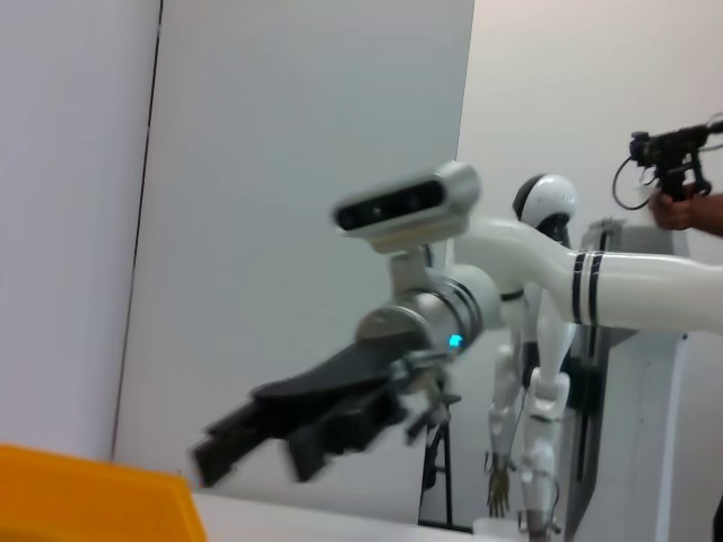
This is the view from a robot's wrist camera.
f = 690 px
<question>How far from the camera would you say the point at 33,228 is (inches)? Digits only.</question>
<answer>27.1</answer>
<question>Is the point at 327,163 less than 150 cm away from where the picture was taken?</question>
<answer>yes</answer>
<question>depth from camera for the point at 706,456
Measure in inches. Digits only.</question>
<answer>105.2</answer>
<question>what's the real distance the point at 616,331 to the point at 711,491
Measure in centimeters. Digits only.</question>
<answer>116.8</answer>
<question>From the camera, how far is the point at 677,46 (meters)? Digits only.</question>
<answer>2.533</answer>
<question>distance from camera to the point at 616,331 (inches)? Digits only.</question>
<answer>77.5</answer>
